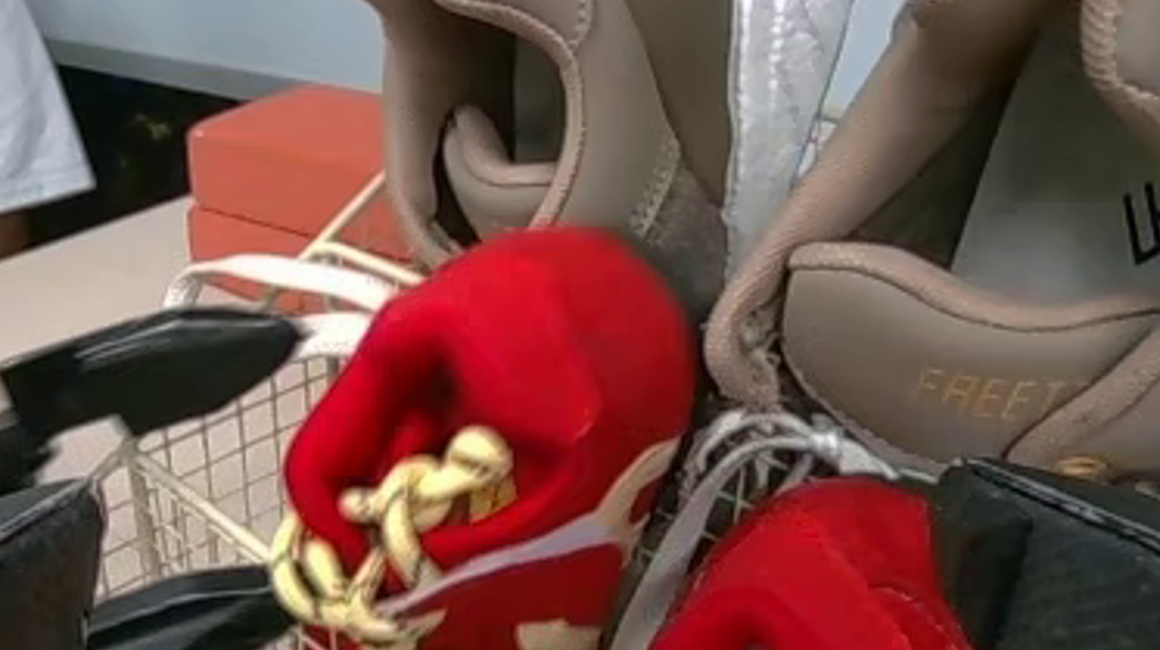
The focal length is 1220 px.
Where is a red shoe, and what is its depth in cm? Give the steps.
Position in the image: (533, 368)
Edges: (288, 465), (617, 586)
Size in the image = sqrt((617 - 288)^2 + (586 - 465)^2) = 351 px
Actual size ≈ 6.7 cm
Depth = focal length * actual size / size in the image = 1220 * 6.7 / 351 = 23.3 cm
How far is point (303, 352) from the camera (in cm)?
29.8
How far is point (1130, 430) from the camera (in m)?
0.187
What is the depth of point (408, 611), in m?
0.223
